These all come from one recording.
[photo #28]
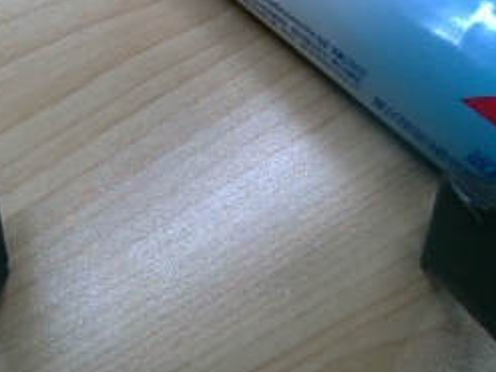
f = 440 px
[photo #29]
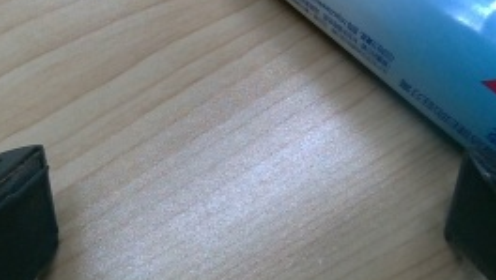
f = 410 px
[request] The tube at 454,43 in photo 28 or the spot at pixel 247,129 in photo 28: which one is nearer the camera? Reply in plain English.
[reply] The tube at 454,43 in photo 28, I think.
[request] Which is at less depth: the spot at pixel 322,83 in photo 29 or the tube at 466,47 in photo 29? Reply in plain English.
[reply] The tube at 466,47 in photo 29, by the look of it.
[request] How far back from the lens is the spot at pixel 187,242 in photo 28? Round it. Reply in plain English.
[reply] The depth is 10 centimetres.
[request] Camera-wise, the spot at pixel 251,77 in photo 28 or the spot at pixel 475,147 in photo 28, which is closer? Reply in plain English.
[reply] The spot at pixel 475,147 in photo 28.
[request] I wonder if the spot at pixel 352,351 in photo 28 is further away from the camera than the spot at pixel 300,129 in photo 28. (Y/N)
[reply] N
